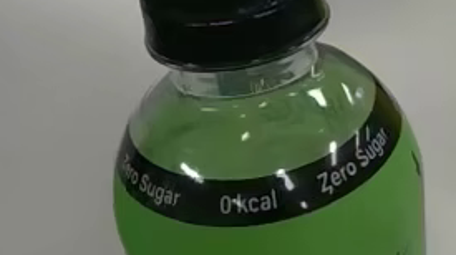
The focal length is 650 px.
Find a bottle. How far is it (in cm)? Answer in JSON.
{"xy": [271, 217], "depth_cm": 10.6}
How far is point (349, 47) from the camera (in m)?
0.482
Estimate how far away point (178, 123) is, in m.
0.112
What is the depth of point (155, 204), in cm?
11.1
